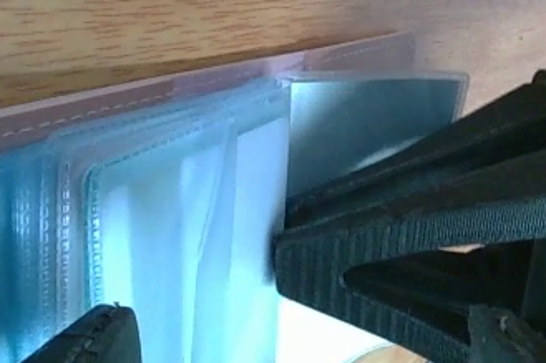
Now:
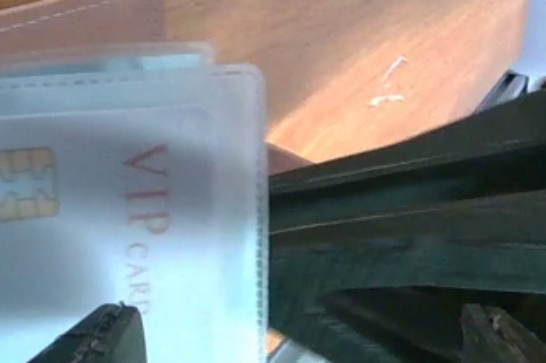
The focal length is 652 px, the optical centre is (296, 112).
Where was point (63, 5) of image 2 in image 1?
[366, 50]
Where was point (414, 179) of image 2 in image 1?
moved
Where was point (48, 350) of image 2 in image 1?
on the gripper
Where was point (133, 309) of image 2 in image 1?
on the gripper
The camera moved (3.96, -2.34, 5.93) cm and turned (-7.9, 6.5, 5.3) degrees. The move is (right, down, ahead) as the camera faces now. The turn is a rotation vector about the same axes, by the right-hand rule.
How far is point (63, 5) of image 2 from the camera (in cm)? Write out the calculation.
In image 1: (366, 50)
Lens distortion: small
With the camera's turn undone = (366, 50) rotated by (7.9, -6.5, -5.3) degrees = (282, -45)
Shift in x = 282 - 63 = 219 px
Pixels from centre = 282 - 296 = -14 px
Depth = (focal length * move right - pixels from centre * move ahead) / shift = (652 * 3.96 - (-14) * 5.93) / 219 = (2581.92 - (-83.02)) / 219 = 2664.94 / 219 = 12.2 cm
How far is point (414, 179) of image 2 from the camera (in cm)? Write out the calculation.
In image 1: it moved, so can't triangulate
Depth: about 13.1 cm
